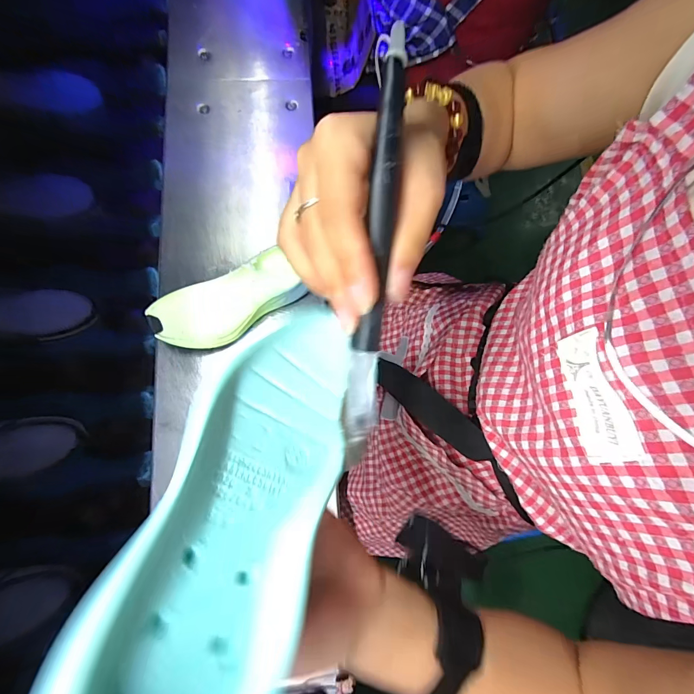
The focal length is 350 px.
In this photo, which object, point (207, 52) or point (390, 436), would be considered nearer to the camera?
point (390, 436)

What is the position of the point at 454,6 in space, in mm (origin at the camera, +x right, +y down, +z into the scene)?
(163, -519, 535)

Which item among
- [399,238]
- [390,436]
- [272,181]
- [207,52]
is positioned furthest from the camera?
[207,52]

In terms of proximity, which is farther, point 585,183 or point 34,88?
point 34,88

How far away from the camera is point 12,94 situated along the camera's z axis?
1.931ft

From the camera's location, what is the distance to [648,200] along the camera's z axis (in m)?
0.168

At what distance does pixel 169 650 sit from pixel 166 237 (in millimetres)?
527

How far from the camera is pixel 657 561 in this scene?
168mm

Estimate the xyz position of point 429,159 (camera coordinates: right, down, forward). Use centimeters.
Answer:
(3.7, -8.4, 15.7)

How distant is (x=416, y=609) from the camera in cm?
22.1

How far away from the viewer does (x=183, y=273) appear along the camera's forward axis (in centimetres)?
51.1

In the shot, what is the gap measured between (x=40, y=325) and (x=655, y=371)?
0.686m

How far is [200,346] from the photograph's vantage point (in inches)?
18.17

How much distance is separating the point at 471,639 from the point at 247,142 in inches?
25.74

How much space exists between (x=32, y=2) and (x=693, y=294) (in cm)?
108.1

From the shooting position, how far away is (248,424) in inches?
7.21

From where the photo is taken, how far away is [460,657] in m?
0.214

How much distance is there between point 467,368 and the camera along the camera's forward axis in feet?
1.155

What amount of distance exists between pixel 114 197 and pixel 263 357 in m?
0.629

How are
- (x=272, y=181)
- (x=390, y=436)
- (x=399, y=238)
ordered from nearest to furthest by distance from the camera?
1. (x=399, y=238)
2. (x=390, y=436)
3. (x=272, y=181)

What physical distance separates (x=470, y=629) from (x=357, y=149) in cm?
29.0

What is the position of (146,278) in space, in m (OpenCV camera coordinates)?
(-0.318, -0.108, 0.558)

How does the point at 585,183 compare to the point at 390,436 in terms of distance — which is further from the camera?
the point at 390,436
